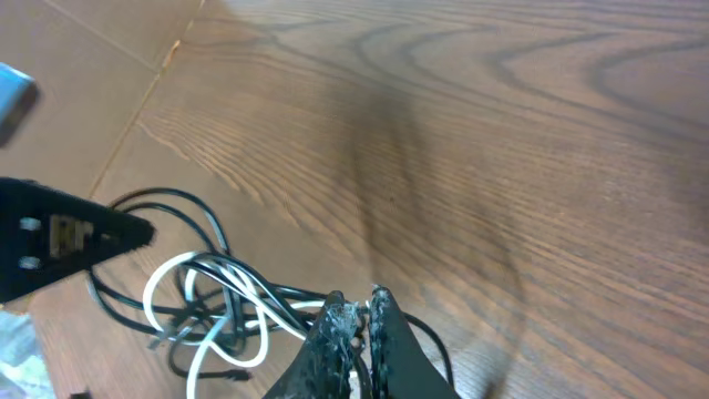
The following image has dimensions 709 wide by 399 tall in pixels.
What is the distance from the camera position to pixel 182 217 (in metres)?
0.558

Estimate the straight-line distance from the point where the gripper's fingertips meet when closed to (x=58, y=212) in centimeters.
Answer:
20.1

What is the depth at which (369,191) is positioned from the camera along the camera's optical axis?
0.393 metres

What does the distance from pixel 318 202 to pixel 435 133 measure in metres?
0.155

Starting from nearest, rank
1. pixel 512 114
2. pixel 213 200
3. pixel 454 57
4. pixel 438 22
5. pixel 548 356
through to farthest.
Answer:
pixel 548 356, pixel 512 114, pixel 454 57, pixel 438 22, pixel 213 200

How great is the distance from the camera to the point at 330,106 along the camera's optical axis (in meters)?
0.470

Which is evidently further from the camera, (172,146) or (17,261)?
(172,146)

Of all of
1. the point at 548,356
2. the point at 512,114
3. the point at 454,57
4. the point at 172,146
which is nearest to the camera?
the point at 548,356

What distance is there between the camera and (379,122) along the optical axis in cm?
41.9

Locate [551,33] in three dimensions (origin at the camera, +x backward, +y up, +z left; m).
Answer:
(-0.343, 0.158, -0.192)

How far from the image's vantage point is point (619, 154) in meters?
0.279

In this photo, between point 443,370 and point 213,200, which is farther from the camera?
point 213,200

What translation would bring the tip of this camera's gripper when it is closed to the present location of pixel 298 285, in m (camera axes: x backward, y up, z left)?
(-0.306, -0.063, 0.058)

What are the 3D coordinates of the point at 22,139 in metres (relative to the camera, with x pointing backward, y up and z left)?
(-0.670, 0.110, 0.618)

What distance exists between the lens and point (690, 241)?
0.241 metres

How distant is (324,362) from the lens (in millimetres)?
64

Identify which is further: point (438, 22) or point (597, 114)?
point (438, 22)

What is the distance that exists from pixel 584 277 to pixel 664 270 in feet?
0.154

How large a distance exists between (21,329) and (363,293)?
33.70 inches

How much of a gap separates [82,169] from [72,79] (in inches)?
7.17

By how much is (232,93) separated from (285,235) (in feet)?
1.009

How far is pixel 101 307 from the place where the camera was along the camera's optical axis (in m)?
0.607

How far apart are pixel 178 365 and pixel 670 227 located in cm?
53.1

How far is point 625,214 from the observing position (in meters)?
0.264

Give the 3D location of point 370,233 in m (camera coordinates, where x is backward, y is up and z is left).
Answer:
(-0.375, -0.037, -0.020)

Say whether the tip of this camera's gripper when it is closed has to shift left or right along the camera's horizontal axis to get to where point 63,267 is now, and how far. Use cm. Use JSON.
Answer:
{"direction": "left", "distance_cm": 16.6}

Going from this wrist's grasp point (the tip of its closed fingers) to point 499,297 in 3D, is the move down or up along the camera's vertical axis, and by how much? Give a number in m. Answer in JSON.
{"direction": "down", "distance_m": 0.046}
